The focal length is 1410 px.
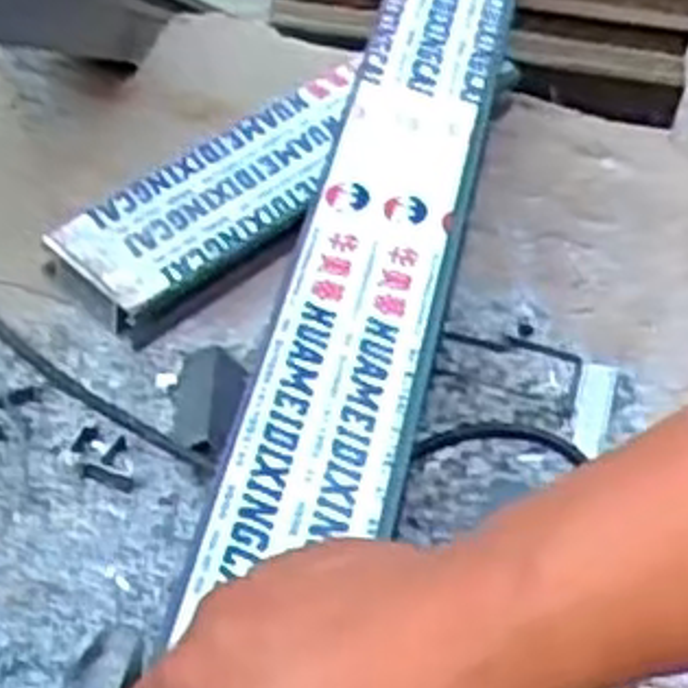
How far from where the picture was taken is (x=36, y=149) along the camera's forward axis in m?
0.88

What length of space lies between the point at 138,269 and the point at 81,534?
0.16 meters

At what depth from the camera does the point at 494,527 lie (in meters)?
0.41

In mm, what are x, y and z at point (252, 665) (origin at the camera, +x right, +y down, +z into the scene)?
(-27, 95, 414)

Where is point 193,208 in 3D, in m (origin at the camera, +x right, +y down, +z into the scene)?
(-0.086, -0.077, 0.800)

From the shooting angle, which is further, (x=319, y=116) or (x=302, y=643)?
(x=319, y=116)

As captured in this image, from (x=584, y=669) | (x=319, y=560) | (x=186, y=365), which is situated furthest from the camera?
(x=186, y=365)

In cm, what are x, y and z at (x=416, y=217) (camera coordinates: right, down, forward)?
(3.5, -6.3, 70.6)

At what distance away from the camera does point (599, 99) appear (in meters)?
1.05

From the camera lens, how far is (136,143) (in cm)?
89.8

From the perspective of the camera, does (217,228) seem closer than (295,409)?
No

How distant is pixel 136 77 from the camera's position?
925mm

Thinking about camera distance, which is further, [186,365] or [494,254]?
[494,254]

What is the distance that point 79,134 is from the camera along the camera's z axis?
89.6 centimetres

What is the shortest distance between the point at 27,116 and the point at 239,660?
1.863ft

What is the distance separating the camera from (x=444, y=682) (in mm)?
383

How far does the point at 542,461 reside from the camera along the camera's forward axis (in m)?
0.73

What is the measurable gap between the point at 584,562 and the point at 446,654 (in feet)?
0.15

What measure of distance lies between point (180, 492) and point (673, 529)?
1.209 ft

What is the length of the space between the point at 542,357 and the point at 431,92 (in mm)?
158

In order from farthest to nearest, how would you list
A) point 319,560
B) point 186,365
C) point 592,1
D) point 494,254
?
point 592,1 → point 494,254 → point 186,365 → point 319,560

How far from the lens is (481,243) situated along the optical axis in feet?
2.81

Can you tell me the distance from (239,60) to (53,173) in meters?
0.19
